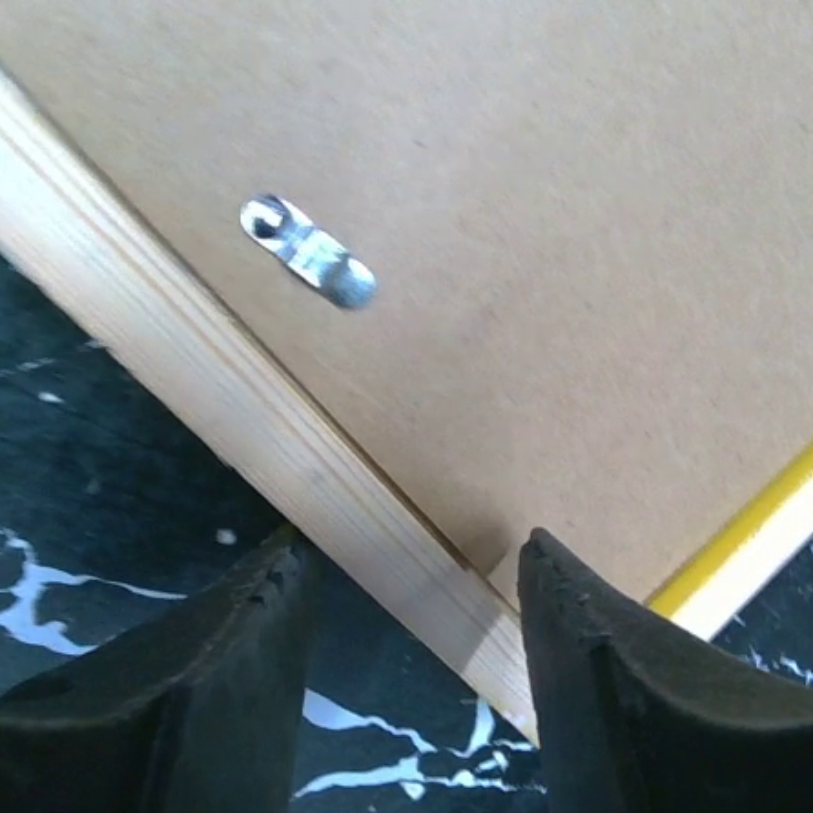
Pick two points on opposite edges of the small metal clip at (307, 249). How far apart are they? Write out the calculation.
Actual size ≈ 2.6 cm
Edges: (247, 200), (369, 301)
Size in pixels = √((369 - 247)² + (301 - 200)²) = 158 px
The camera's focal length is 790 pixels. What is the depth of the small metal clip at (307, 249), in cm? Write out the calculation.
Distance from the camera = focal length × actual size / size in pixels = 790 × 2.6 / 158 = 13.0 cm
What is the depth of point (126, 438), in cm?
13.2
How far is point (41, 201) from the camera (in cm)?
11.3
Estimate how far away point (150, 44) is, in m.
0.11
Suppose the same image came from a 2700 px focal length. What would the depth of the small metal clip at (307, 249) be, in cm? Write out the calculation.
Distance from the camera = focal length × actual size / size in pixels = 2700 × 2.6 / 158 = 44.4 cm
